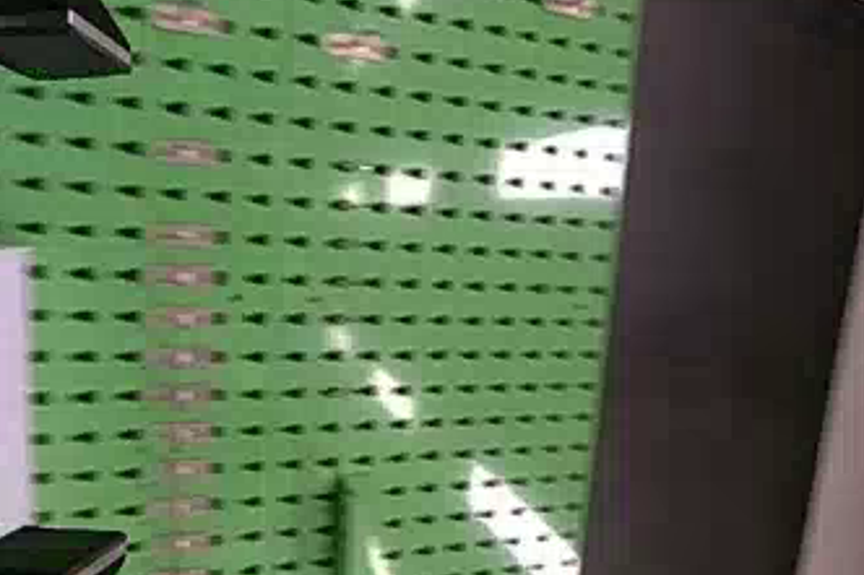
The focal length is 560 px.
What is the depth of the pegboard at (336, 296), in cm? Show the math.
True size: about 76.5 cm
Edge pixels: (35, 296), (607, 296)
Size in the image = 607 - 35 = 572 px
Distance from the camera = focal length * true size / size in the image = 560 * 76.5 / 572 = 74.9 cm
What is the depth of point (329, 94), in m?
0.703
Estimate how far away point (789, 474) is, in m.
1.122
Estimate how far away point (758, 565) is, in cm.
113.9
